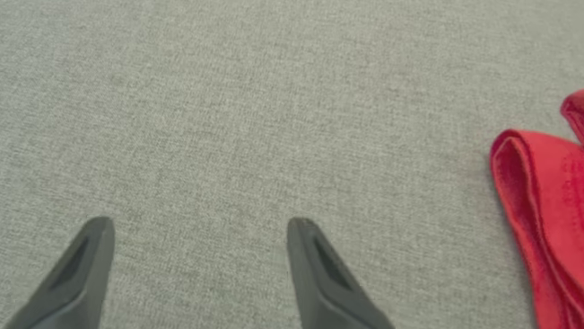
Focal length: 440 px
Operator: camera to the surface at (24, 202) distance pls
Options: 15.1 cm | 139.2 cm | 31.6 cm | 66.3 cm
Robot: 15.1 cm
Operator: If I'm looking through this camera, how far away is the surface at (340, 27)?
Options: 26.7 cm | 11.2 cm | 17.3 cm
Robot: 26.7 cm
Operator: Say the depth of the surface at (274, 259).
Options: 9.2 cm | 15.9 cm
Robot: 15.9 cm
